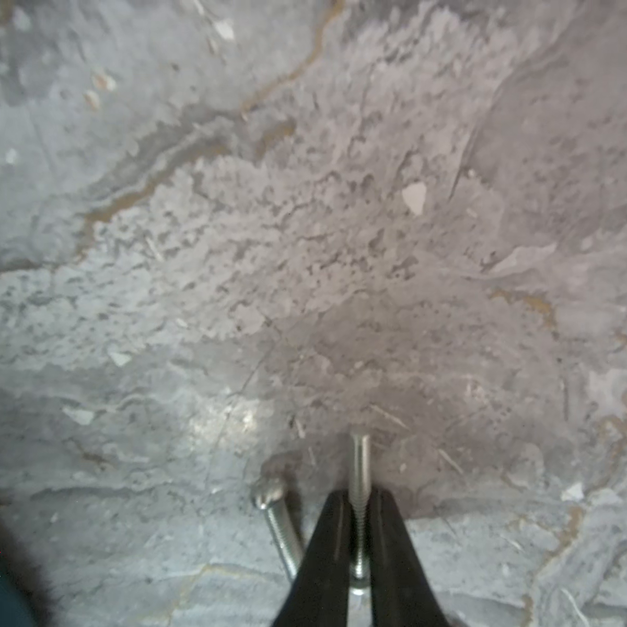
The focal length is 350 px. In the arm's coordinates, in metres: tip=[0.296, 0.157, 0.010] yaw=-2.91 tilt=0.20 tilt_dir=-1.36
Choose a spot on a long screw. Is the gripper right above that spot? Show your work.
Long screw: at (360, 479)
Spot straight below the gripper: (365, 502)
Offset right in the picture: about -0.002 m
Offset up in the picture: about 0.010 m
Picture right, in the arm's axes = (cos(yaw), sin(yaw)) = (cos(-2.91), sin(-2.91)) = (-0.973, -0.230)
Picture up, in the arm's axes = (-sin(yaw), cos(yaw)) = (0.230, -0.973)
Move = offset right * picture right + offset up * picture up = -0.002 * (-0.973, -0.230) + 0.010 * (0.230, -0.973) = (0.004, -0.009) m
Goal = tip + move = (0.296, 0.157) + (0.004, -0.009) = (0.300, 0.148) m
Length of the move = sqrt(0.004^2 + (-0.009)^2) = 0.010 m
Lined up (within 0.02 m)? 0.010 < 0.02, so yes
